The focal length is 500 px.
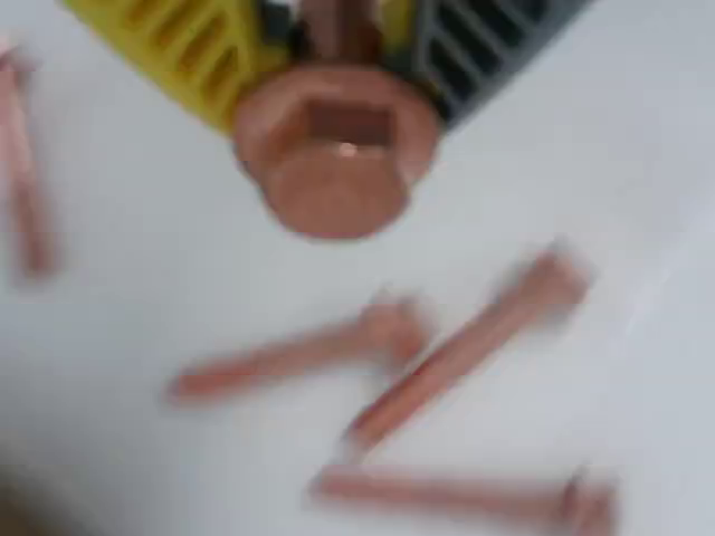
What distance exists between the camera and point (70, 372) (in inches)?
10.21

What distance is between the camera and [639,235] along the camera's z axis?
0.964ft

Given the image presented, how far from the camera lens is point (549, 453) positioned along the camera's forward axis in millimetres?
285

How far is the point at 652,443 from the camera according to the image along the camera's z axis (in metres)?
0.292

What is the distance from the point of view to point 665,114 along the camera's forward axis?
0.966 feet

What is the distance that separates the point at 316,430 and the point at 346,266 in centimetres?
9.0

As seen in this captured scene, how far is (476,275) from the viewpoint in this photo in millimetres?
282

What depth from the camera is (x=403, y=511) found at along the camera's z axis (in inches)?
10.78

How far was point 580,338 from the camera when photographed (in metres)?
0.288

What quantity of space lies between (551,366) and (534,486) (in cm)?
6.7

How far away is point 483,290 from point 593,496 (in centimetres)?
13.3

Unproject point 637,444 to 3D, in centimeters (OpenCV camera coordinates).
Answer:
(16.1, 10.1, 29.1)

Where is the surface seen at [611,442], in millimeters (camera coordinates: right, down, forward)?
(145, 99, 289)

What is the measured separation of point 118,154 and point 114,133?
0.037 feet
